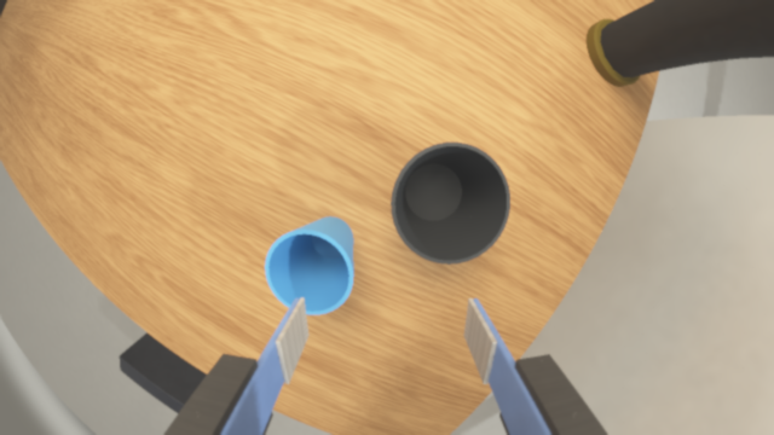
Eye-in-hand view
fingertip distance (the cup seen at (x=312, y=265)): 15.2 centimetres.
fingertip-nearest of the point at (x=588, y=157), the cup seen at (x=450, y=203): The cup seen at (x=450, y=203).
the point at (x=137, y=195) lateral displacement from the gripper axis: 32.6 centimetres to the left.
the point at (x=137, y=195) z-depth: 29.1 centimetres.
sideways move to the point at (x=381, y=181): 0.5 centimetres to the left.
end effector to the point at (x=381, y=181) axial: 16.7 centimetres.
